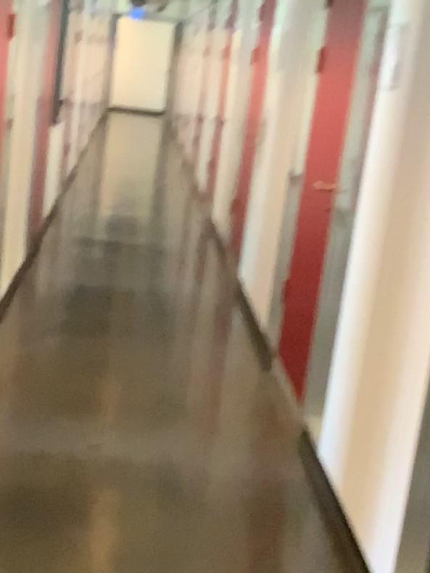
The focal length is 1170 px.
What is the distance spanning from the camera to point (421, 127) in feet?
12.0

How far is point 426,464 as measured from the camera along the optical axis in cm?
325

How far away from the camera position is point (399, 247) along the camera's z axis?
374 cm

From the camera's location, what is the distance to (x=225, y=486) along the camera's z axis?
13.9 ft
